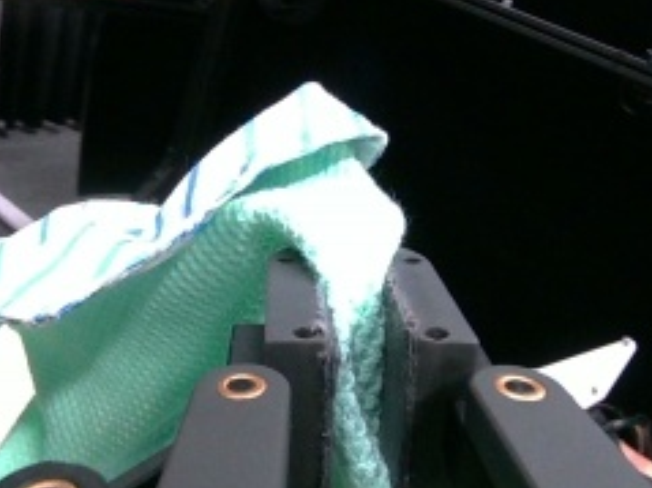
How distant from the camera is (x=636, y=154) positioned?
1228mm

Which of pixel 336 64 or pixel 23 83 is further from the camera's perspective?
pixel 23 83

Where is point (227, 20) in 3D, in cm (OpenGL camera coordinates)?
(-27.3, 61.5, -162.7)

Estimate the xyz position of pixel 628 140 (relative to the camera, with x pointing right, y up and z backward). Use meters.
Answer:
(0.608, 0.208, -1.231)

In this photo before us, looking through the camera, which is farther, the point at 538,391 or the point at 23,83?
the point at 23,83

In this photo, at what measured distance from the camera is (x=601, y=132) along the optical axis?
125.4 centimetres

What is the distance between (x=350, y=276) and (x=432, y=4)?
143.0cm

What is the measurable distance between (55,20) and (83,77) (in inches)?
10.90

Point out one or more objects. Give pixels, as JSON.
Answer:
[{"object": "knit fabric", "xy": [165, 339]}]

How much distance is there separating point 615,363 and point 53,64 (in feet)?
7.879

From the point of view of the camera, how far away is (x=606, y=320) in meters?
1.312

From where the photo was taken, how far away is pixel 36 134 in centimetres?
234.4

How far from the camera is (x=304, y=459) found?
0.082 meters

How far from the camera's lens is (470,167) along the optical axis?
141.0cm

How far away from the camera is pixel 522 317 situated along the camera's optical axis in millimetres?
1406

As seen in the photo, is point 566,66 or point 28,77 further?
point 28,77

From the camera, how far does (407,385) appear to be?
0.260 ft

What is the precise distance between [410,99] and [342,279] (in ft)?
4.668
